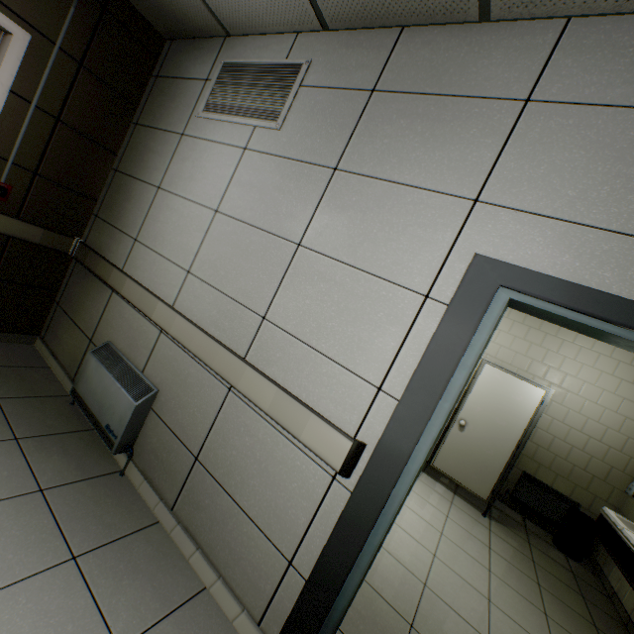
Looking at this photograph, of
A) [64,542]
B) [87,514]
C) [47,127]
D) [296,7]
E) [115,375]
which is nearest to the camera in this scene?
[64,542]

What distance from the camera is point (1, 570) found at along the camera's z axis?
4.66 feet

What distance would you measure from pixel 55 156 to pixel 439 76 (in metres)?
3.16

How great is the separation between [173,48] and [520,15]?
2983 mm

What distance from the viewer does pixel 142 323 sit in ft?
8.16

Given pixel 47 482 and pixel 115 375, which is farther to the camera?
pixel 115 375

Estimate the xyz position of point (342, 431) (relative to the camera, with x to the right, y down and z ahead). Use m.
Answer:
(0.12, 0.55, 1.52)

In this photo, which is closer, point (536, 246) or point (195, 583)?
point (536, 246)

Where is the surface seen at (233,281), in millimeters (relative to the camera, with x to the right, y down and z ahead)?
(-553, -232, 2094)

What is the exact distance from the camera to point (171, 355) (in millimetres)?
2258

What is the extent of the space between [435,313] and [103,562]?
2.10 m

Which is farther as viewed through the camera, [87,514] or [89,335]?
[89,335]

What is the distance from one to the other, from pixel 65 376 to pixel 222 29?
10.6 ft

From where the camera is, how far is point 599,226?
122cm

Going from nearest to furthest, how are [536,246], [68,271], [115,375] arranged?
[536,246] < [115,375] < [68,271]

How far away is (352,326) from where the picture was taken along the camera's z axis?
1637 millimetres

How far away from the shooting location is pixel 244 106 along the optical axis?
2.33 metres

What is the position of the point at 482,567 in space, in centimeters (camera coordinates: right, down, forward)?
(167, 252, 319)

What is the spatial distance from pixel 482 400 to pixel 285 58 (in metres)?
4.66

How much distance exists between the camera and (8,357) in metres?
2.87

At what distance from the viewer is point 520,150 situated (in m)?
1.40

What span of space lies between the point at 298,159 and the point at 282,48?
967mm

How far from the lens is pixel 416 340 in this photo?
1.47 metres
